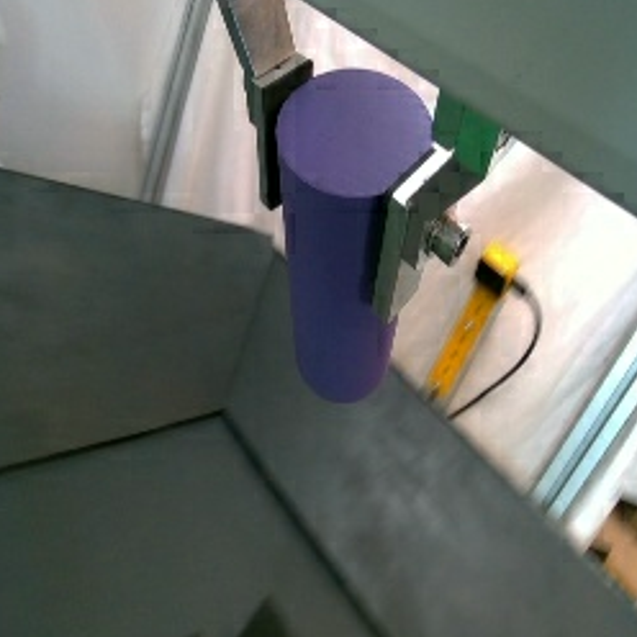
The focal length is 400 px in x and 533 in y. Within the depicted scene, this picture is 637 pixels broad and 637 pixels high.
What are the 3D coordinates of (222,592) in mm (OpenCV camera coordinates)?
(-92, 196, 378)

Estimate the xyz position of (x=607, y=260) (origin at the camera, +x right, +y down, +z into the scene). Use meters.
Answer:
(0.368, -0.055, 0.516)

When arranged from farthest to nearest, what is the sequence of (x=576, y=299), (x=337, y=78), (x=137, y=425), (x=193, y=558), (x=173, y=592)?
(x=576, y=299)
(x=137, y=425)
(x=193, y=558)
(x=173, y=592)
(x=337, y=78)

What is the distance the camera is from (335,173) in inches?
4.81

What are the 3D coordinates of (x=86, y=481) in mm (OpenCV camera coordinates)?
(-227, 119, 383)

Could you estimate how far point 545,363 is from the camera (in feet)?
1.81

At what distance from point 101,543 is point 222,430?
0.20m

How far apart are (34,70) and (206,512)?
0.75m

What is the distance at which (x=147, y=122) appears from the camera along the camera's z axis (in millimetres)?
916

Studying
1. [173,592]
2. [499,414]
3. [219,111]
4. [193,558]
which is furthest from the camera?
[219,111]

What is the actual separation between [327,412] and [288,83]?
1.437ft

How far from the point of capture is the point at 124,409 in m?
0.44

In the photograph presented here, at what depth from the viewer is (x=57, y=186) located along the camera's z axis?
0.40 metres

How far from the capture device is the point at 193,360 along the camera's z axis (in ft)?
1.71

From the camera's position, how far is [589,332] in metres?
0.53

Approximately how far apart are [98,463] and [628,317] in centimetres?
63.0

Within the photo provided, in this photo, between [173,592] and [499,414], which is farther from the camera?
[499,414]

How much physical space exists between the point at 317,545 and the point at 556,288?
1.317ft

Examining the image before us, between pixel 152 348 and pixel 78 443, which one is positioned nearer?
pixel 78 443

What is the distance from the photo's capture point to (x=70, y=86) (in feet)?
2.65

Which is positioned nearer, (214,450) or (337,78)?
(337,78)

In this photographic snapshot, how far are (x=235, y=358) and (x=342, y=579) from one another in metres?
0.27

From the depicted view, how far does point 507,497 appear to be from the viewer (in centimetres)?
48.1
